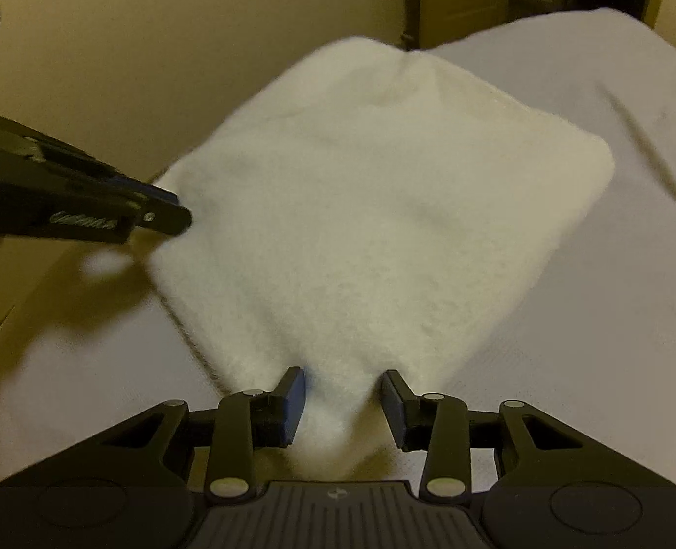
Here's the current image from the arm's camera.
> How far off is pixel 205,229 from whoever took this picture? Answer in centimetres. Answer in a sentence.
From the lens, pixel 205,229 is about 18.9 cm away.
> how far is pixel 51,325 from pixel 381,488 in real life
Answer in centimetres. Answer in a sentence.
Pixel 51,325 lies at a distance from pixel 381,488 of about 25.3 cm.
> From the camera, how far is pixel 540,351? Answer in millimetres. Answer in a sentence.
Looking through the camera, pixel 540,351 is about 179 mm away.
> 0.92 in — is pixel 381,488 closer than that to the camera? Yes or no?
no
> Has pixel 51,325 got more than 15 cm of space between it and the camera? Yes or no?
yes
